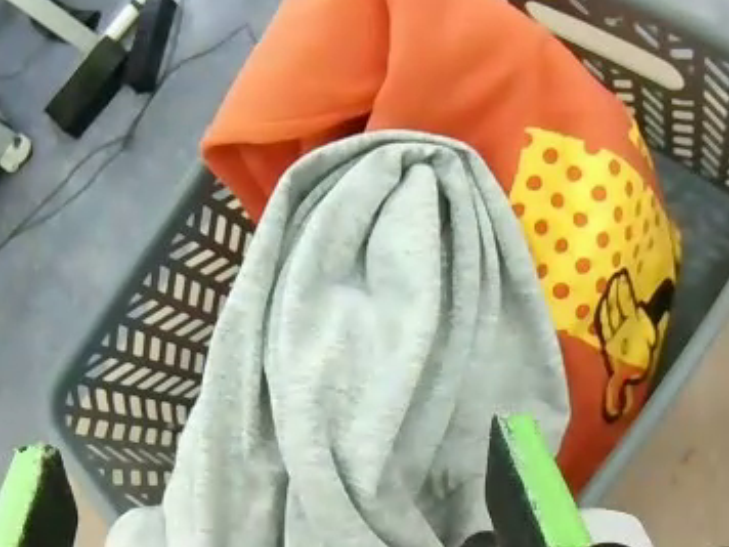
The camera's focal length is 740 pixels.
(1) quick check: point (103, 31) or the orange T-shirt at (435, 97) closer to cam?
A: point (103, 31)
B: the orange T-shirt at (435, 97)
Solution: B: the orange T-shirt at (435, 97)
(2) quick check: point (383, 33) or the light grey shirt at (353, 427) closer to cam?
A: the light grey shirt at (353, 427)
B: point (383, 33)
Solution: A: the light grey shirt at (353, 427)
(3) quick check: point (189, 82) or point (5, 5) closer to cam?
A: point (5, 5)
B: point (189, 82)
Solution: B: point (189, 82)
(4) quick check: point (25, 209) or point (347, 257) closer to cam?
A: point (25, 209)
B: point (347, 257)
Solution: B: point (347, 257)
